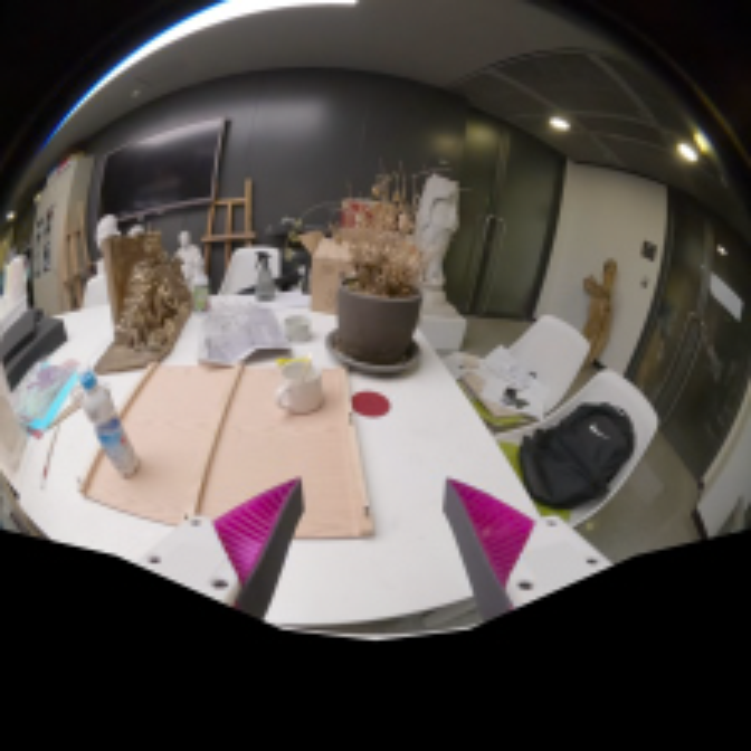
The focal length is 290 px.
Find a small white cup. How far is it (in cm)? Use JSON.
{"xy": [300, 393], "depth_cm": 56.9}
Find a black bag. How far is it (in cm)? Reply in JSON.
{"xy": [568, 464], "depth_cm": 78.2}
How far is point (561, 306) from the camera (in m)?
3.378
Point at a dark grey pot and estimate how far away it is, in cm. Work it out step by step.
Pixel: (373, 330)
Opposite edges: (341, 320), (410, 332)
Size in pixels = √((410 − 341)² + (332 − 320)²) = 70 px
True size ≈ 17.8 cm
Distance = focal length × true size ÷ size in pixels = 290 × 17.8 ÷ 70 = 73.7 cm
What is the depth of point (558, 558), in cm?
6.8
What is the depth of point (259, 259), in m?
1.040
